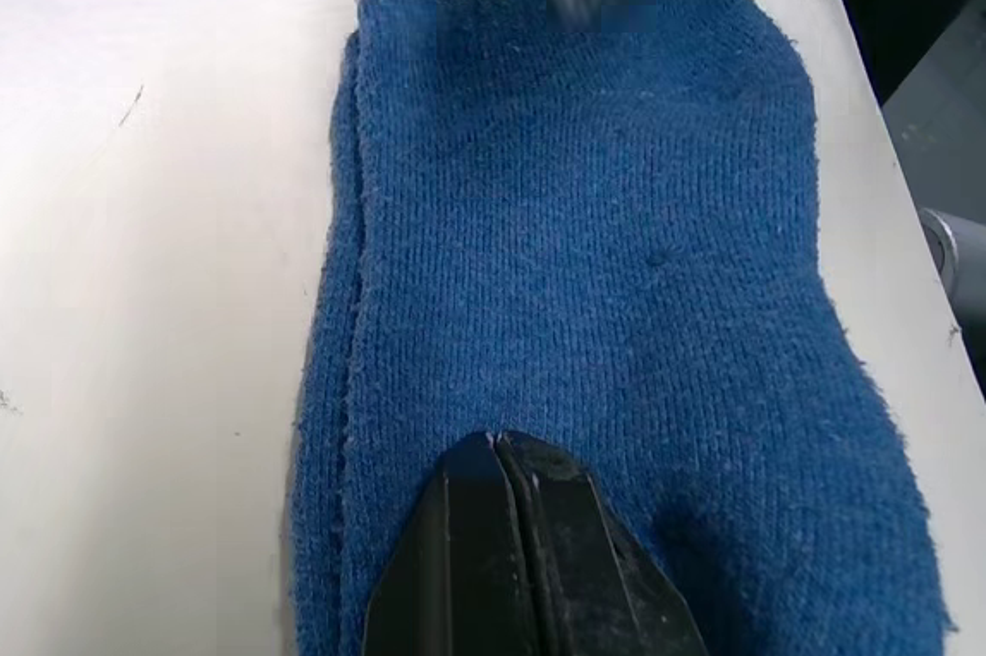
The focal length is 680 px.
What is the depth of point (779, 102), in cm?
12.3
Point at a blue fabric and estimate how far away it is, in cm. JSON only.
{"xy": [571, 261], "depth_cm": 10.9}
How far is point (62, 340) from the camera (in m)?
0.108
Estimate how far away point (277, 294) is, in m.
0.112
